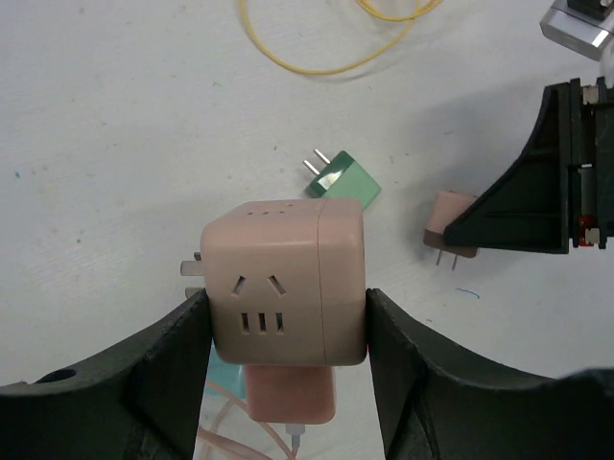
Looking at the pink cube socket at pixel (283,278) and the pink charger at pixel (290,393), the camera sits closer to the pink cube socket.
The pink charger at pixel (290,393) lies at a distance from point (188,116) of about 230 millimeters.
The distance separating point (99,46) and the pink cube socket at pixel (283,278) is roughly 273 millimeters.
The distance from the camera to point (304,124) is 312 millimeters.
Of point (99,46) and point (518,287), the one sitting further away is point (518,287).
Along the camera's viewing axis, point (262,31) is 312 millimeters out.
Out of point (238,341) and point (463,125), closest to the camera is point (238,341).
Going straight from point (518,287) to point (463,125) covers 157 millimeters.
